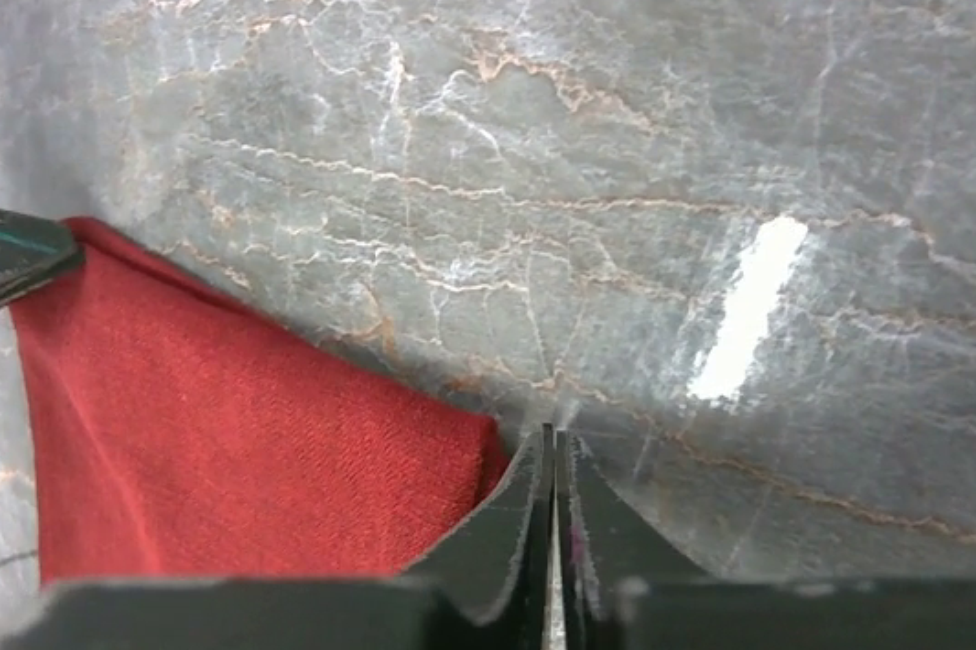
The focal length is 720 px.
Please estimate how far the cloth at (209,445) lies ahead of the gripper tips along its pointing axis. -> 1.6 inches
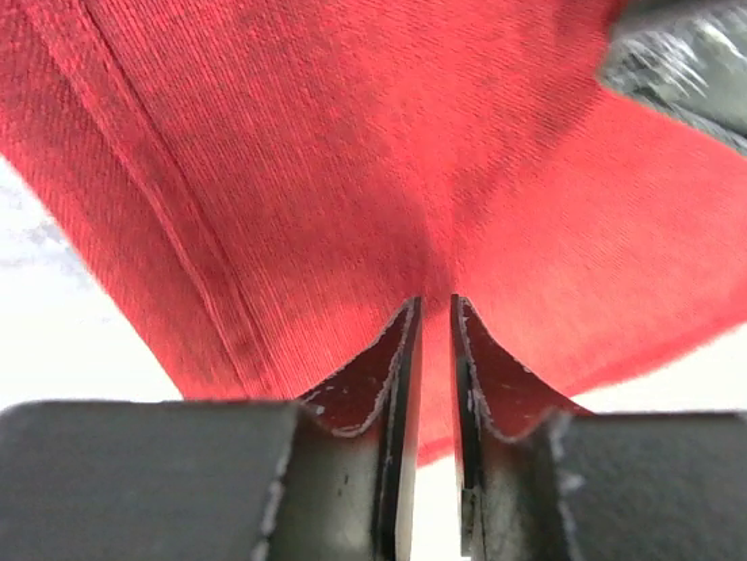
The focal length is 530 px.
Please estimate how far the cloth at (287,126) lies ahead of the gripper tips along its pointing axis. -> 0.7 inches
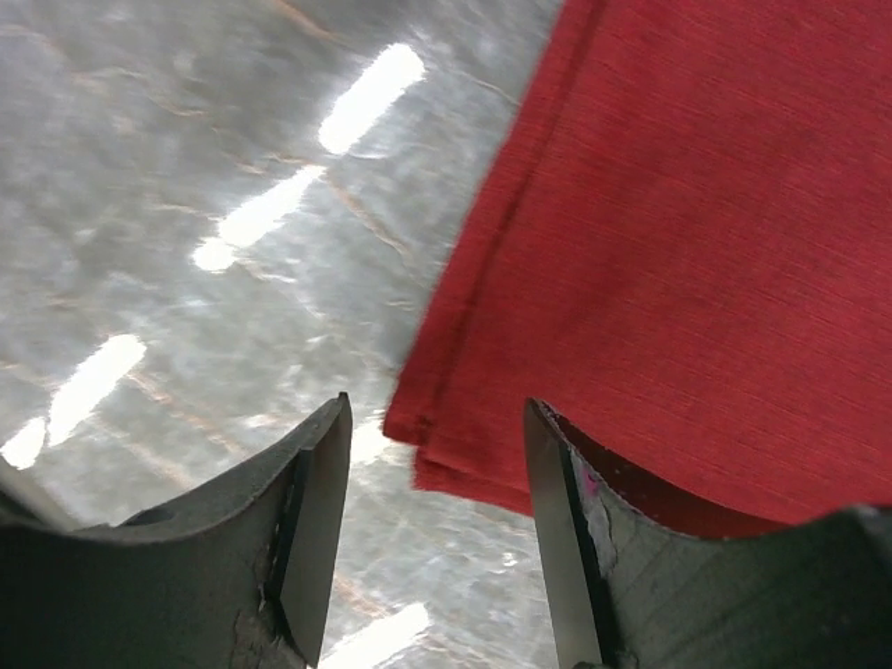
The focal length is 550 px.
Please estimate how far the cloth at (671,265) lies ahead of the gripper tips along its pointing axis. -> 1.3 inches
